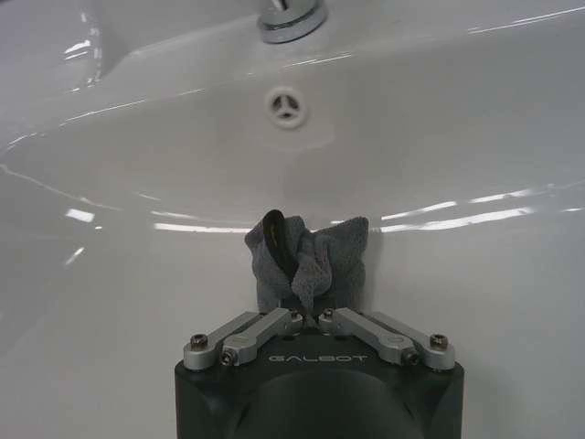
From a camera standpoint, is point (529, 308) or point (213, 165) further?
point (213, 165)

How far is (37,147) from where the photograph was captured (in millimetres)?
296

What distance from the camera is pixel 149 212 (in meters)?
0.305

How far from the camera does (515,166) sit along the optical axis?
199mm

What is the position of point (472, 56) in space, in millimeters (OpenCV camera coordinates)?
(97, -86, 184)

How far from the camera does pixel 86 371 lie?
10.72 inches

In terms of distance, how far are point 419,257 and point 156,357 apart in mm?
198

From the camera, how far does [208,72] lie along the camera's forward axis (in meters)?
0.252

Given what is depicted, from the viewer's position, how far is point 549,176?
191 millimetres

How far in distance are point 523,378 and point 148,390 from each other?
0.229 meters

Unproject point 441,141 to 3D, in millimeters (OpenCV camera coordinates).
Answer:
(92, -48, 210)

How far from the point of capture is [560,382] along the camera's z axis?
0.549 feet

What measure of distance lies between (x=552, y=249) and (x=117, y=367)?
29.6 cm

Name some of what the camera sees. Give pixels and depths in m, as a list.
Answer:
- towel [312,260]: 0.205 m

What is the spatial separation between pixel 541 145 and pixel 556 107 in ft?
0.066

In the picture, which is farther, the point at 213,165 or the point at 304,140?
the point at 213,165

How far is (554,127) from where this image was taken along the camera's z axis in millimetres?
184

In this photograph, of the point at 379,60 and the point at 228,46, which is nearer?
the point at 379,60
